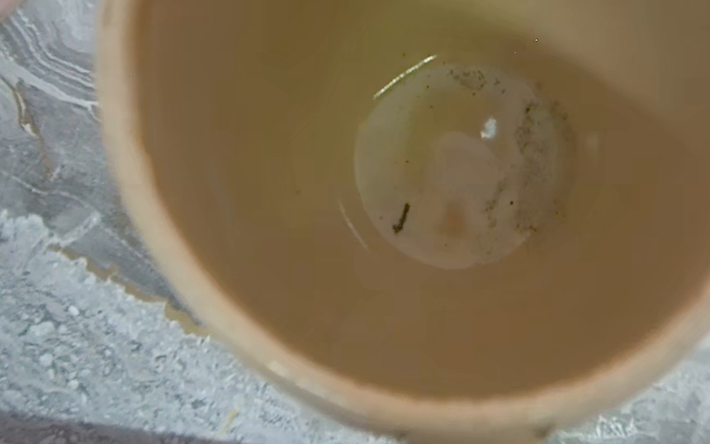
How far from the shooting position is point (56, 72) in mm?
174

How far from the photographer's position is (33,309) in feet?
0.572

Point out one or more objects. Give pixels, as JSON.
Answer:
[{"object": "beige mug", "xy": [444, 68]}]

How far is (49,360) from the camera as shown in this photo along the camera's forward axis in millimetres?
174

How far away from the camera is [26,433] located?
17.5 cm

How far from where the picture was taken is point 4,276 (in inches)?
6.91

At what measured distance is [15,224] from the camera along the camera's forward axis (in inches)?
6.90

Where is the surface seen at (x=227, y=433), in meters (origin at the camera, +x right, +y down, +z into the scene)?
(-0.032, 0.053, 0.168)

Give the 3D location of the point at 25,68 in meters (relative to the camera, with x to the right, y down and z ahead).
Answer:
(-0.089, -0.041, 0.175)

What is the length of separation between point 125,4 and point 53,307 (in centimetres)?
13.0

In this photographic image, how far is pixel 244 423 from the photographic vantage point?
0.167 metres

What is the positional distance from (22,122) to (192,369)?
0.079m

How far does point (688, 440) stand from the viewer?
0.150 metres
